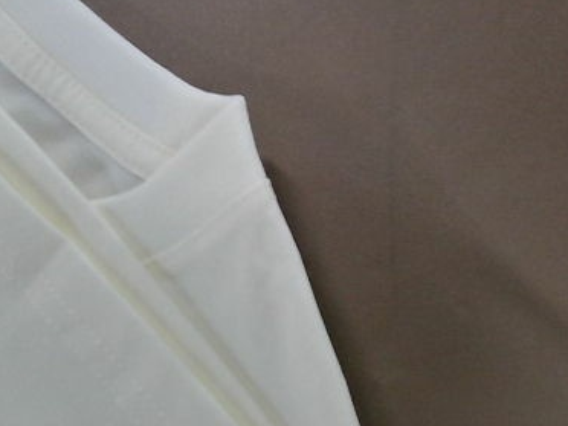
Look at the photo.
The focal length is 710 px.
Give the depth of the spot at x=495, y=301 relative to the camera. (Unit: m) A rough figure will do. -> 0.19
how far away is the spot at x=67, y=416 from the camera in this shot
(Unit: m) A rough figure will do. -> 0.20
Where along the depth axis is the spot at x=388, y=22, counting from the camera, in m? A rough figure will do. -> 0.20
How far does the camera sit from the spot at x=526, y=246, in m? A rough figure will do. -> 0.19
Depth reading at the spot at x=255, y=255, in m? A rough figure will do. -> 0.19
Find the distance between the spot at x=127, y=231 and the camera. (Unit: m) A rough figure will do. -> 0.20
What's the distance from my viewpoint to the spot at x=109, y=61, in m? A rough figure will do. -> 0.21
